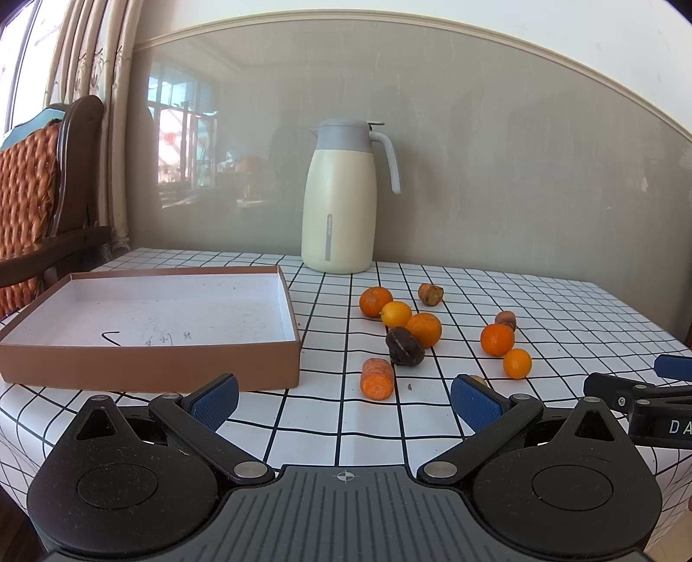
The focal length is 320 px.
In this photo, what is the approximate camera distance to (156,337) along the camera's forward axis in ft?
1.020

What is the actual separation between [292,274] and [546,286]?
1.703ft

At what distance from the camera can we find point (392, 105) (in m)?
0.577

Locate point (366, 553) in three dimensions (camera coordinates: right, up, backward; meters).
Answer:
(0.003, -0.040, -0.040)

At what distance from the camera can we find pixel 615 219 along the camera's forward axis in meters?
0.615

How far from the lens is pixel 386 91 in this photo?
56.6cm

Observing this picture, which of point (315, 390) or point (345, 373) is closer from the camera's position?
point (315, 390)

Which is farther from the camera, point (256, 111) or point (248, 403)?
point (256, 111)

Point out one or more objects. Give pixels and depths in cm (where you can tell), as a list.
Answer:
- carrot stub (377, 378): 25.5 cm
- cream thermos jug (340, 197): 51.8 cm
- dark round fruit (405, 340): 29.8 cm
- empty brown box (152, 361): 22.2 cm
- wooden chair (39, 186)

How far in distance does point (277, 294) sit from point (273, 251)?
28.5 cm

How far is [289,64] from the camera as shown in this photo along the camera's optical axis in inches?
21.67

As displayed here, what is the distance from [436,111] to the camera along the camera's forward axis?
0.575m

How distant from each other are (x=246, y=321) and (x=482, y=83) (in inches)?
26.18

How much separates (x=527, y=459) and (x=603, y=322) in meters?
0.555

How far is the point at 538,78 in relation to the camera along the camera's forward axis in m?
0.516

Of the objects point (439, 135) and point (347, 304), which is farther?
point (439, 135)

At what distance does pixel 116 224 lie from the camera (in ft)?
2.105

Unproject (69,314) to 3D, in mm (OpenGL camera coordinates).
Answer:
(-382, -21, -324)
